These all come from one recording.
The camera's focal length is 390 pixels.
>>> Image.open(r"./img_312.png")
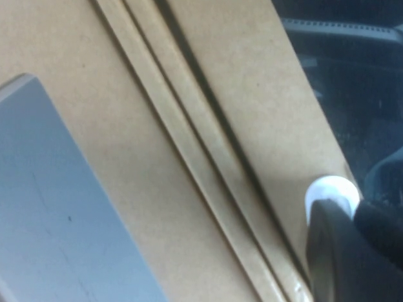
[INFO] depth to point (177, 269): 12.3 centimeters
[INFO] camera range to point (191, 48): 10.8 centimeters
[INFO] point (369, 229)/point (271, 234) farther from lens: point (271, 234)
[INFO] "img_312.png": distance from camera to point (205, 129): 11.2 centimeters
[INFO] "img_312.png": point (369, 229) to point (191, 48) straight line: 6.5 centimeters
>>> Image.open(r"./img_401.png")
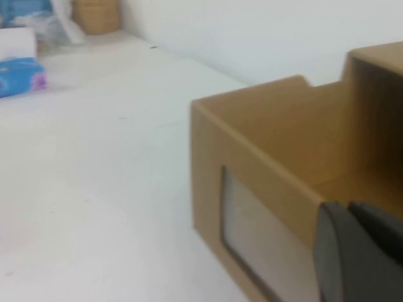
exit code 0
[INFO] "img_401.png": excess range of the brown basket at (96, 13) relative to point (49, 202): 72.8 centimeters
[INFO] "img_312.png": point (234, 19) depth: 10.5 centimeters
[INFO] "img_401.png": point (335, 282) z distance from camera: 6.8 centimeters
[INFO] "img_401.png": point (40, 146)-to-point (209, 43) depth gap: 34.3 centimeters
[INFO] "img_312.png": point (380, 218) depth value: 9.9 centimeters
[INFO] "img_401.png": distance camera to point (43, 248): 48.2 centimeters
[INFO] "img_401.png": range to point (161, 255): 47.7 centimeters
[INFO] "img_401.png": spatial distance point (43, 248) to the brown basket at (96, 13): 99.7 centimeters
